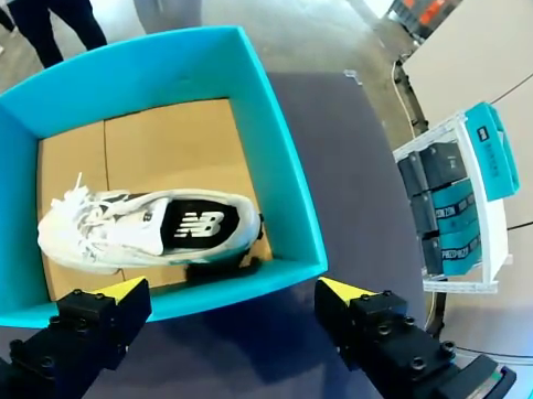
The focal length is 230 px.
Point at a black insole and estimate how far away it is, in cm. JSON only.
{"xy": [194, 224], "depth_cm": 20.5}
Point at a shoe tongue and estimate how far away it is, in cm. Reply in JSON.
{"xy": [136, 229], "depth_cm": 19.7}
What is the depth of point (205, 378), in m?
0.264
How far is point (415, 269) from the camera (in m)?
0.349
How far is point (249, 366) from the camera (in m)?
0.277
